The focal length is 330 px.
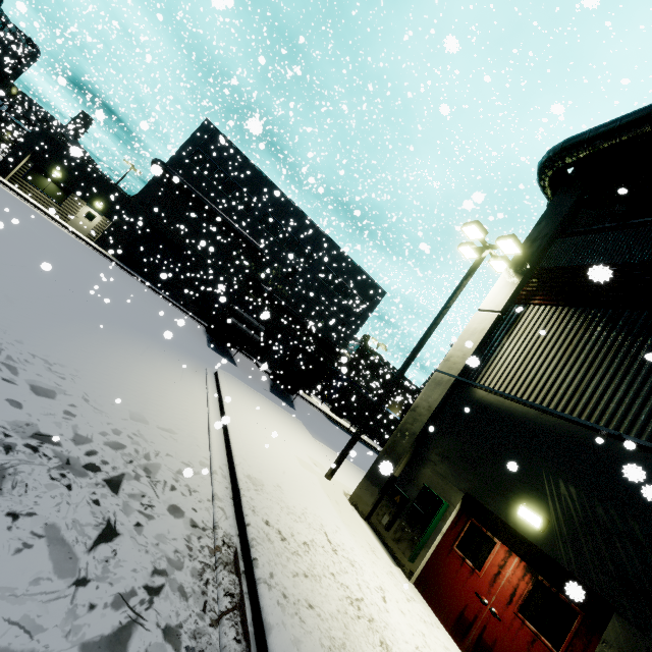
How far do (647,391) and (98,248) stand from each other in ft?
108

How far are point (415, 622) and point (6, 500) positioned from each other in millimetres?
6460

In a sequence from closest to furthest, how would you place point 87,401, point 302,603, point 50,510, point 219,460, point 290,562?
point 50,510
point 302,603
point 290,562
point 87,401
point 219,460

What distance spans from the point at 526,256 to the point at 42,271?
16.1 meters

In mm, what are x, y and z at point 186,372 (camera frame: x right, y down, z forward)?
(-5002, 1667, 11727)

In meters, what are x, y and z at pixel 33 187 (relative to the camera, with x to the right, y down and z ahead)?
(-23.40, -11.03, 26.05)

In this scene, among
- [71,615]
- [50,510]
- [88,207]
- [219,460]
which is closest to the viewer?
[71,615]

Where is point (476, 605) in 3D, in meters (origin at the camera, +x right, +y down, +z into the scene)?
(2.89, 5.37, 6.27)

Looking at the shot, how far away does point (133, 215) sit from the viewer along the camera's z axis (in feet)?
93.5

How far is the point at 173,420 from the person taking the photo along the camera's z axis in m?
7.30

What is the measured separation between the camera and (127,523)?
3.84 meters

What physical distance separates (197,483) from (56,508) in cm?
245

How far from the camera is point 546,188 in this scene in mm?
12438

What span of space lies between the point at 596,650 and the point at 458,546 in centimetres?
261

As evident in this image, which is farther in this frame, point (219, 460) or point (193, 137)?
point (193, 137)

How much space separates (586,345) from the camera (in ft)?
25.2

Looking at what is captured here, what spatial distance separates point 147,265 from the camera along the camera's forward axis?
29.7 metres

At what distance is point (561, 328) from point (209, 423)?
9.47 m

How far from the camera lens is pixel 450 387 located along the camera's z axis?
9.77 meters

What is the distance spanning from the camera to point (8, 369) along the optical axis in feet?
16.2

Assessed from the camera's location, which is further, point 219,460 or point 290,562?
point 219,460

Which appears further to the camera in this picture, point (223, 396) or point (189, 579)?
point (223, 396)

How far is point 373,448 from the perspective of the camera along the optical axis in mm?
34406
